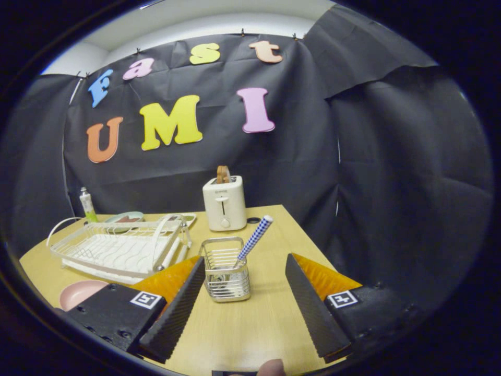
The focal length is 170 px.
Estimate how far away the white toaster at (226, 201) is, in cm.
52.3
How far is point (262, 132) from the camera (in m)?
0.805
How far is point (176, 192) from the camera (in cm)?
81.9
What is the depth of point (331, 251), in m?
0.934
